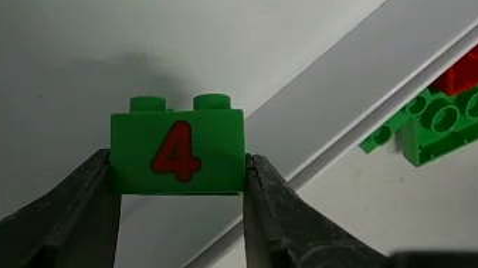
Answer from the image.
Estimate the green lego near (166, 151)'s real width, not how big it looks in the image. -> Close to 1.9 cm.
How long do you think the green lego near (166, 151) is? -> 3.1 cm end to end.
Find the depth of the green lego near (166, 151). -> 13.1 cm, roughly.
